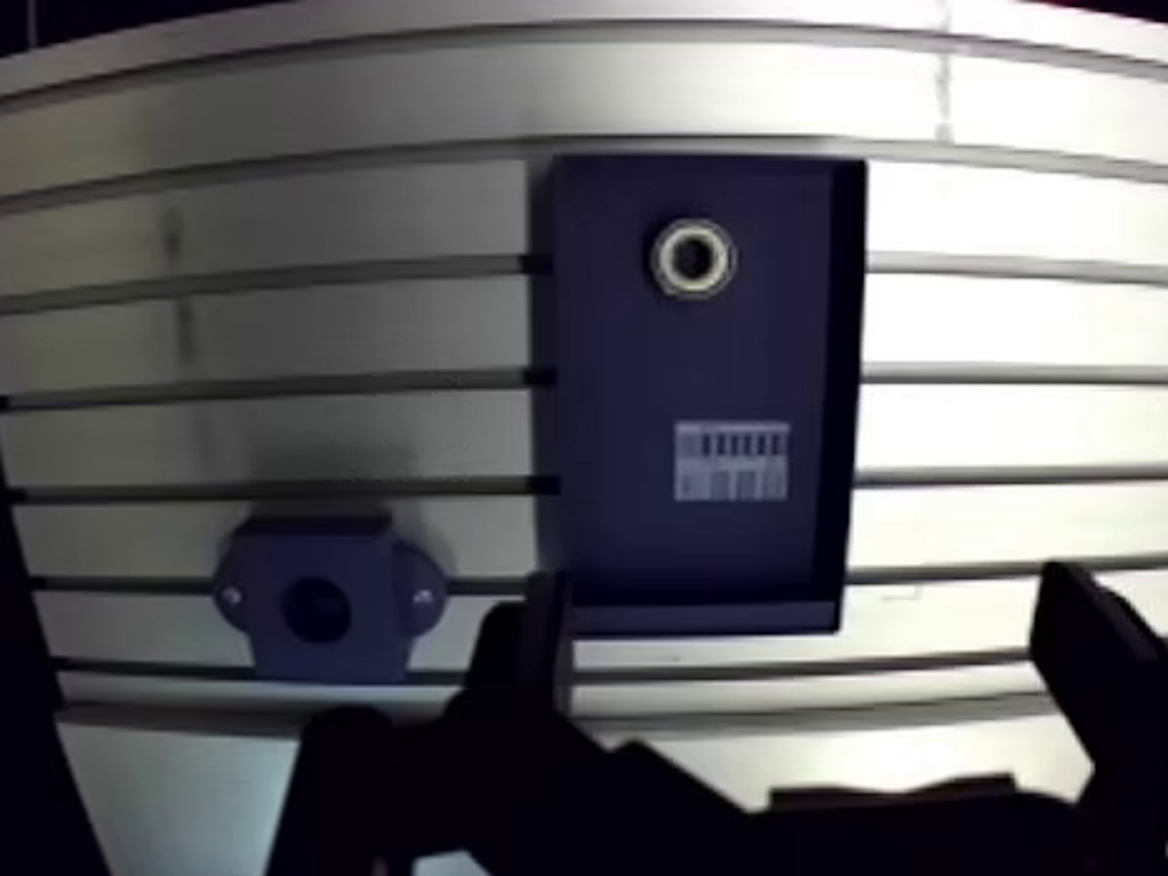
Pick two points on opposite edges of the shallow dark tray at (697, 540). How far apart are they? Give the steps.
Physical span ≈ 20.8 cm
Opposite edges: (698, 156), (698, 633)
Span in the image = 633 - 156 = 477 px
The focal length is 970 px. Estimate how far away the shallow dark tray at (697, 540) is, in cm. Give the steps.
Depth = focal length · physical span / span in the image = 970 · 20.8 / 477 = 42.3 cm
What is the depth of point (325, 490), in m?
0.44
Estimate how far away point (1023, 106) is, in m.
0.38
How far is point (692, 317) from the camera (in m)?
0.41
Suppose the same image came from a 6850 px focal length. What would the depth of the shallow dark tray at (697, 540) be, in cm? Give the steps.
Depth = focal length · physical span / span in the image = 6850 · 20.8 / 477 = 298.7 cm
